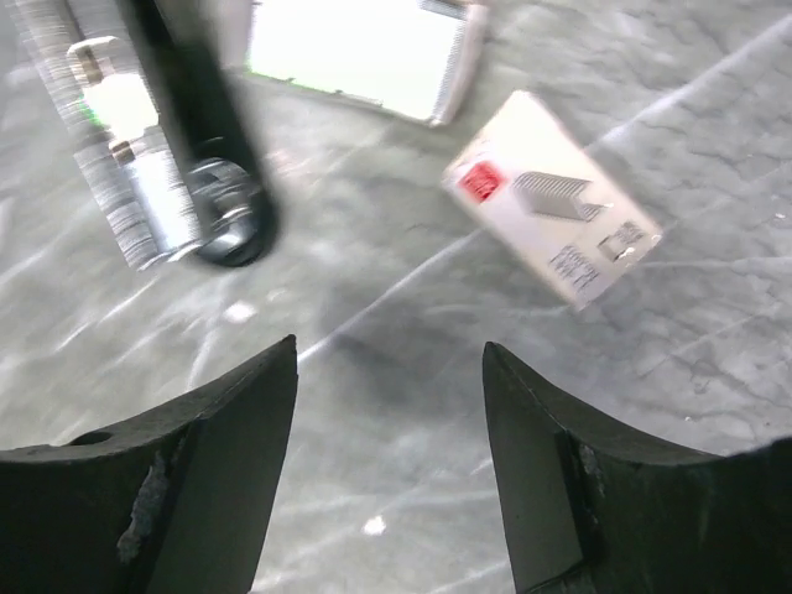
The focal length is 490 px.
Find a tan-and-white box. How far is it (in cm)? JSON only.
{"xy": [526, 182], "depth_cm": 12.8}
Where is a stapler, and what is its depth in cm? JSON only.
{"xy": [139, 89], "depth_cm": 12.1}
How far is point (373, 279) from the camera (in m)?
0.159
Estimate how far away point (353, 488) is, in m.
0.195
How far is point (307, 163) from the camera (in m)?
0.146
